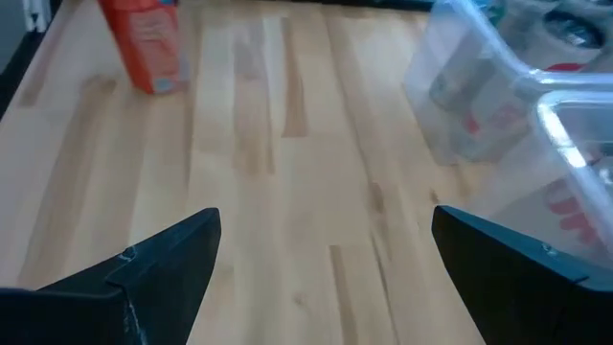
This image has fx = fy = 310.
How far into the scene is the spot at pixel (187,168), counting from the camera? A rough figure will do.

0.32 m.

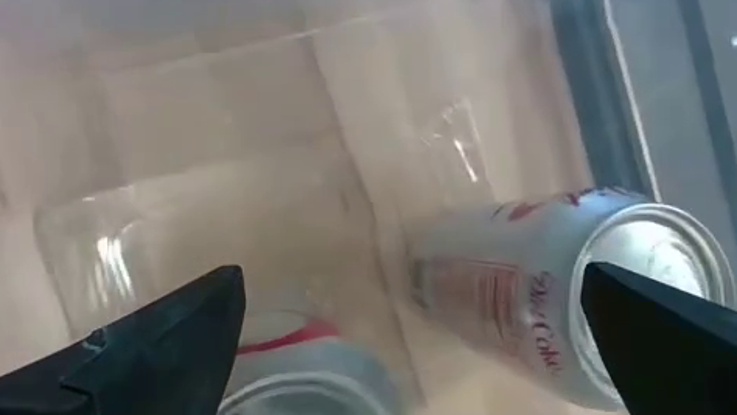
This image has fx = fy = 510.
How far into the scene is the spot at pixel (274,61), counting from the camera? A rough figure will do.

0.24 m.

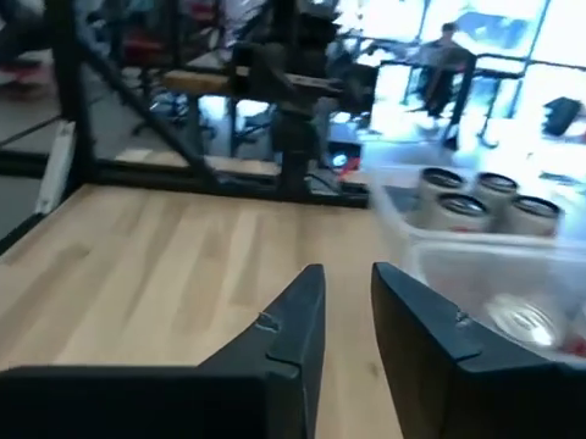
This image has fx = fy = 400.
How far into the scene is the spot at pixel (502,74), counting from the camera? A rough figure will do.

4.00 m.

